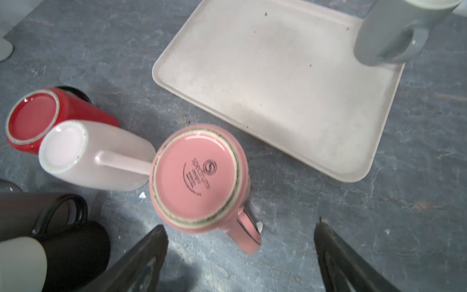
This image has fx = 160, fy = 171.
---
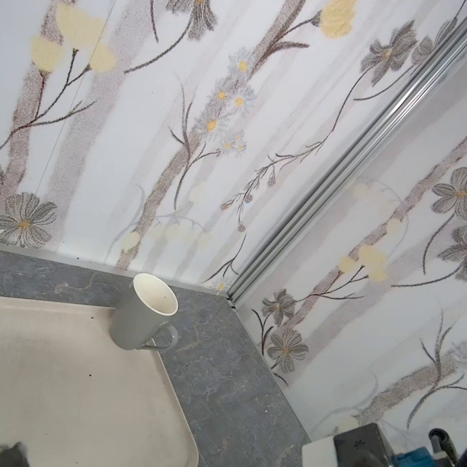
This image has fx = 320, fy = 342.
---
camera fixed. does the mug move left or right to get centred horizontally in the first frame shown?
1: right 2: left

2: left

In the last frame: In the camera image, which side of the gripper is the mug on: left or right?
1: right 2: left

2: left

